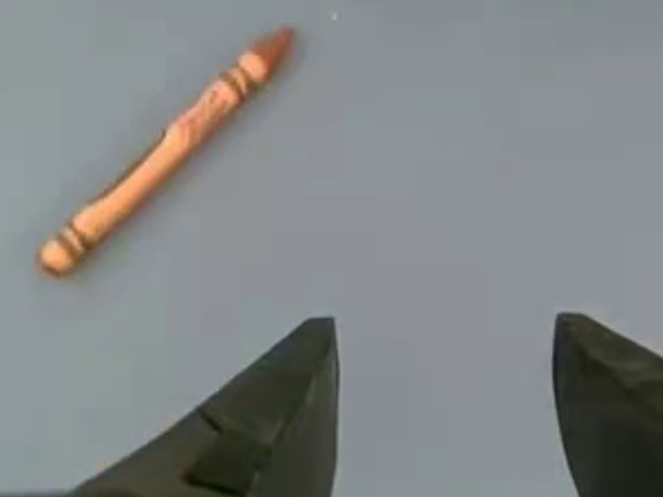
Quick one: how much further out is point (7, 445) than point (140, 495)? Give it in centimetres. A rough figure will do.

13 cm

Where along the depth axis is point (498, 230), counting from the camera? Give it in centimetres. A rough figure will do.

19 cm

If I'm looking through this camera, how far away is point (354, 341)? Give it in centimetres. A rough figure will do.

19 cm

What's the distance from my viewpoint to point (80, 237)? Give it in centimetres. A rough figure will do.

19 cm

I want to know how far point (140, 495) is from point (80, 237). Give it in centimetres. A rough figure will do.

14 cm

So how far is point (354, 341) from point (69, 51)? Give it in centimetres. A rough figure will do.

11 cm

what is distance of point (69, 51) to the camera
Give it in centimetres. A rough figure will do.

20 cm

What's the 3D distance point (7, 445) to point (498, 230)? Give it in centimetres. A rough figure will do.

14 cm

